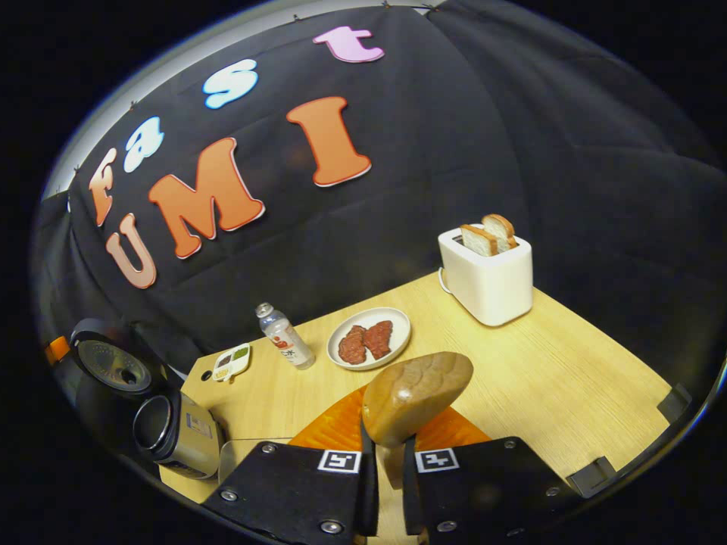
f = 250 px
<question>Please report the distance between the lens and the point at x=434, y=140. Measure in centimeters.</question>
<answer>Roughly 57.4 cm.</answer>
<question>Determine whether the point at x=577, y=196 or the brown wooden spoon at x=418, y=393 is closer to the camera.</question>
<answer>The brown wooden spoon at x=418, y=393.</answer>
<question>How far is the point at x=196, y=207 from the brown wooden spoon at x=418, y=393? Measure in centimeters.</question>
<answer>Roughly 77.6 cm.</answer>
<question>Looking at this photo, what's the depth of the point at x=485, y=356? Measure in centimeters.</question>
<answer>Roughly 37.0 cm.</answer>
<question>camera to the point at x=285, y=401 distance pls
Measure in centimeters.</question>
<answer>Roughly 44.8 cm.</answer>
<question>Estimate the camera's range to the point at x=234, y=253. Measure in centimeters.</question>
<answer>Roughly 66.3 cm.</answer>
